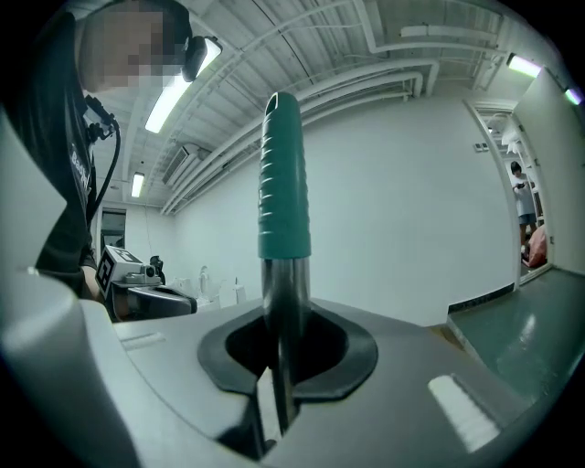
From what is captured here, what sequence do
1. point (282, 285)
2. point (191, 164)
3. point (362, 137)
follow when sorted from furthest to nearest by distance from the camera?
point (191, 164)
point (362, 137)
point (282, 285)

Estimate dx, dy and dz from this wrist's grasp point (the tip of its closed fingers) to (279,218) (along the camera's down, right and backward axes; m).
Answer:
(-0.057, 0.000, 0.037)

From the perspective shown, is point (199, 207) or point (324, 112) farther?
point (199, 207)

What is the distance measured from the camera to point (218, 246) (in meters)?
2.162

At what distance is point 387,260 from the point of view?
3.421 feet

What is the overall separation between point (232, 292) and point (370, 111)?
2.532 meters

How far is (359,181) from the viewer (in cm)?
118.8

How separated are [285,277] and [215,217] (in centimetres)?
258.3

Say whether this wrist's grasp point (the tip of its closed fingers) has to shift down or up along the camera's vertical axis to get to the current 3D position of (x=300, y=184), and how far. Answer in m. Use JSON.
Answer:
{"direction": "up", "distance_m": 0.077}

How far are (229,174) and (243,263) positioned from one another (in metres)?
1.489

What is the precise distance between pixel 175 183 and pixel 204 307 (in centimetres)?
233.1

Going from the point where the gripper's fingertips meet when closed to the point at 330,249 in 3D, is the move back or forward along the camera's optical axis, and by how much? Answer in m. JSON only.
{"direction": "forward", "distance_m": 1.188}

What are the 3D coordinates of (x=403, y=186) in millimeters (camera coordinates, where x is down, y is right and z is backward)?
(-365, 974, -996)

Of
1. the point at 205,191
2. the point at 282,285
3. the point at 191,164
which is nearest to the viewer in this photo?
the point at 282,285

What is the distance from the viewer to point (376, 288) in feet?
3.490

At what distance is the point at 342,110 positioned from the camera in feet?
4.176

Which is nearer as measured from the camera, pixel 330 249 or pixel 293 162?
pixel 293 162

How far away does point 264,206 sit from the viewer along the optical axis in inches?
2.89

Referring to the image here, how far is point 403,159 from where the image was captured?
988 millimetres

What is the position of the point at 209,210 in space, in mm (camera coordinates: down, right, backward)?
(-317, -1555, -2362)

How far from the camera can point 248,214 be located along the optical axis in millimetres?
1846

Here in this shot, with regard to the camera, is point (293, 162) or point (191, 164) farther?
point (191, 164)

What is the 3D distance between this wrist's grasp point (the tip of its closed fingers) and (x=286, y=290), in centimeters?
4.4

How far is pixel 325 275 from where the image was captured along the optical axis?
4.256 feet

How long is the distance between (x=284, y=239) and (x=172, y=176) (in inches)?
115.78

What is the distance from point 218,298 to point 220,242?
0.914 metres

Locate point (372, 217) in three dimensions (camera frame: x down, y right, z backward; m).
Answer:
(-0.093, 0.709, -1.126)
